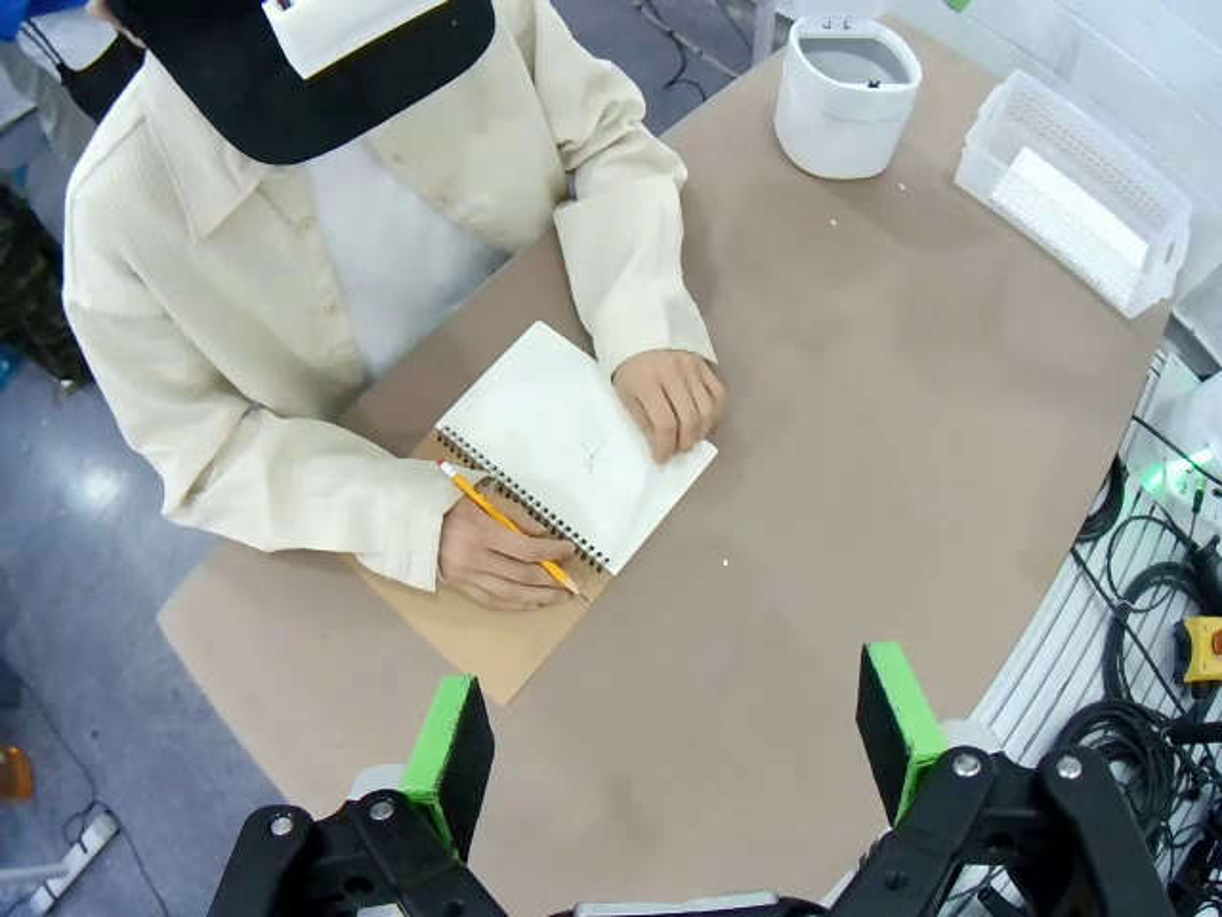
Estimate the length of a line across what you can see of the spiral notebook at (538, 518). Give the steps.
Physical size ≈ 20.4 cm
Edge pixels: (434, 430), (610, 579)
Size in the image = √((610 − 434)² + (579 − 430)²) = 231 px
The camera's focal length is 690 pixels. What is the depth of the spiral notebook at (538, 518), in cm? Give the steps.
Depth = focal length × physical size ÷ size in the image = 690 × 20.4 ÷ 231 = 60.9 cm
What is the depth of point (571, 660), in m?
0.534
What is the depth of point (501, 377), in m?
0.615
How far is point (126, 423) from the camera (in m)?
0.480
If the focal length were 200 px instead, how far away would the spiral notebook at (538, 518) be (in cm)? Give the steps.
Depth = focal length × physical size ÷ size in the image = 200 × 20.4 ÷ 231 = 17.7 cm
